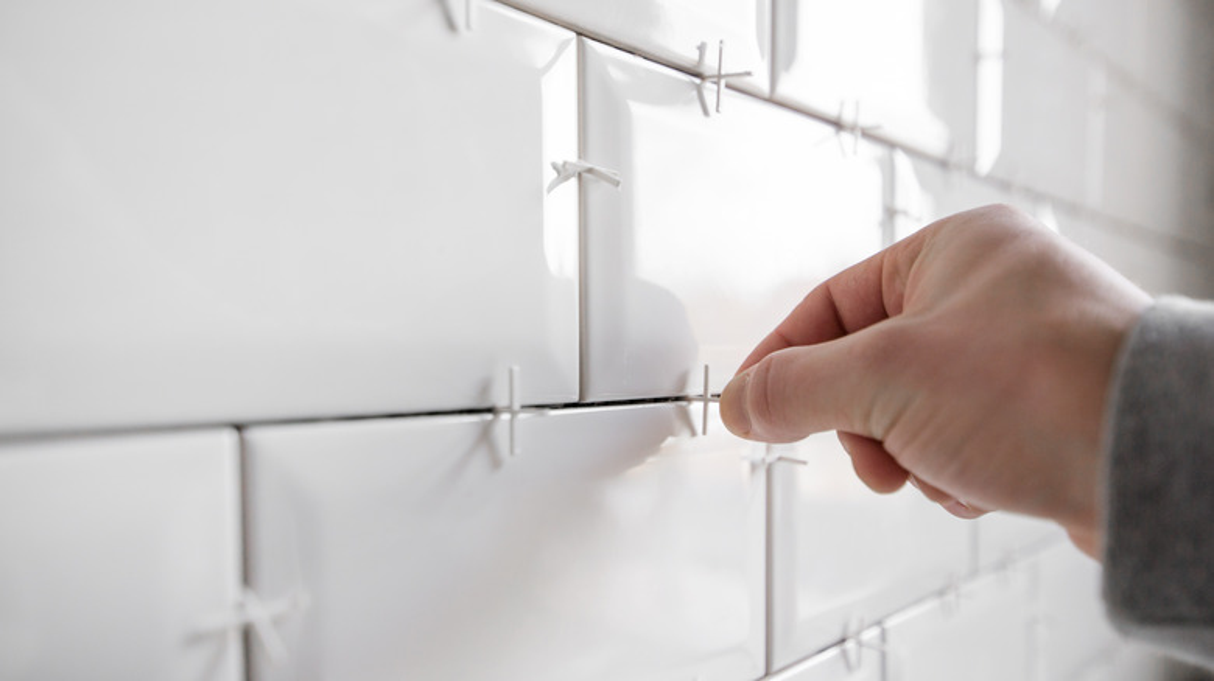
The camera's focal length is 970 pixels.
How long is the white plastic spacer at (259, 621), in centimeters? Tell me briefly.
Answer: Somewhere around 2.4 centimetres.
